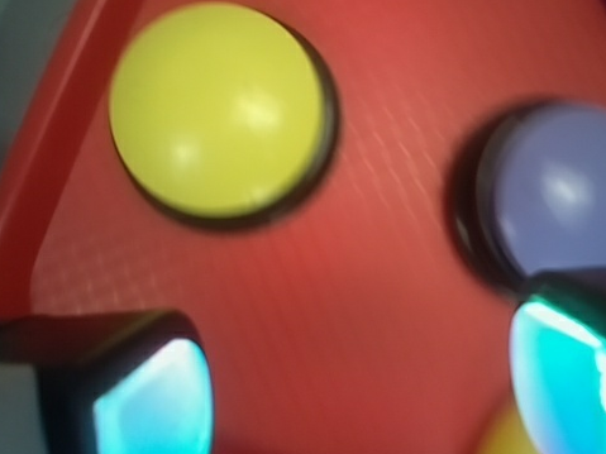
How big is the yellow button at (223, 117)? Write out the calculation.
Real span ≈ 7.4 cm
Edges: (145, 28), (290, 194)
Span in pixels = sqrt((290 - 145)^2 + (194 - 28)^2) = 220 px
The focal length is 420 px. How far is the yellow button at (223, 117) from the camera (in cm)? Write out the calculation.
Depth = focal length * real span / span in pixels = 420 * 7.4 / 220 = 14.1 cm
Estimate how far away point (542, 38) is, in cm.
18.8
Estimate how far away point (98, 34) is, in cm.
15.3
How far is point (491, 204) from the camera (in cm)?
14.8
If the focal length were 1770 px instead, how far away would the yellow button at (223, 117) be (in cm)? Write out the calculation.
Depth = focal length * real span / span in pixels = 1770 * 7.4 / 220 = 59.5 cm
